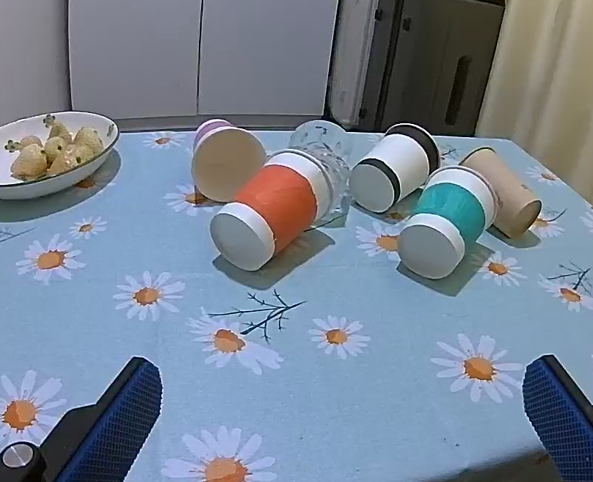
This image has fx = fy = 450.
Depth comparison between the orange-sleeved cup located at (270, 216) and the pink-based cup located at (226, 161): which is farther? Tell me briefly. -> The pink-based cup is the more distant one.
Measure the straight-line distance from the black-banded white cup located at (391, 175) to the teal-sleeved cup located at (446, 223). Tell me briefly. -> I'd say 9.8 cm.
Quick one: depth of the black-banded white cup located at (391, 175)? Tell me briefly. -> Estimated at 42.7 cm.
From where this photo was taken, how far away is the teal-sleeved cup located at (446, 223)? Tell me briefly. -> 34.7 cm or so.
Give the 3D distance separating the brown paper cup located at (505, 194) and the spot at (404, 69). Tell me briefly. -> roughly 93.3 cm
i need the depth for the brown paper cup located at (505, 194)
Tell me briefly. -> Approximately 42.0 cm.
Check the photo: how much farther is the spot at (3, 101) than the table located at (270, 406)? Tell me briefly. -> The gap is 72.5 cm.
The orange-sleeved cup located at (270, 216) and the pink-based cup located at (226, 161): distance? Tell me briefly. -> Approximately 11.6 cm.
